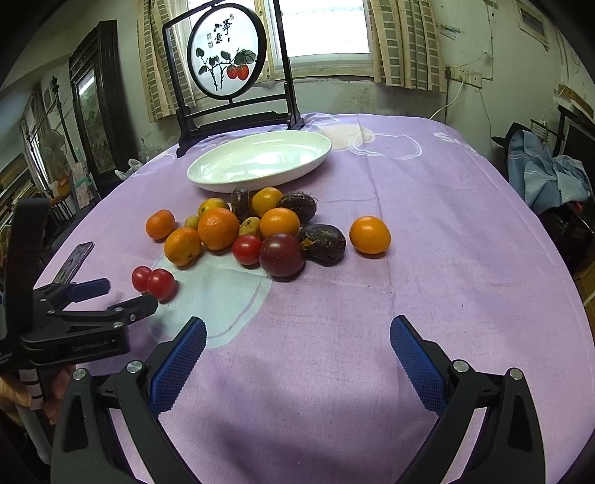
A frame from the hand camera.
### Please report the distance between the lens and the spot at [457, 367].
6.1 centimeters, roughly.

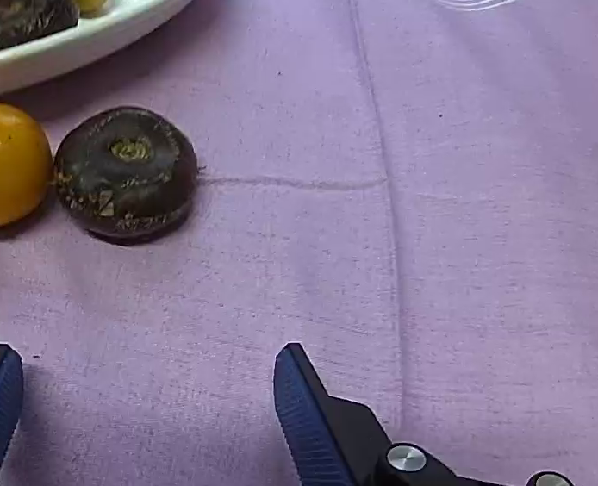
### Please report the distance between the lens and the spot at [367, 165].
18.1 centimeters, roughly.

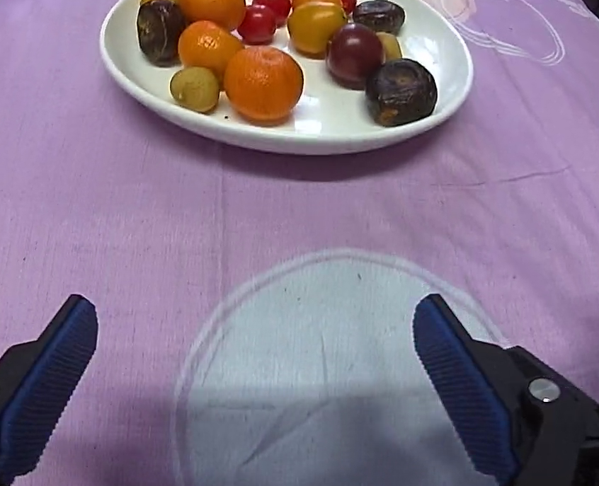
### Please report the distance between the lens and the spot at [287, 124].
24.1 centimeters, roughly.

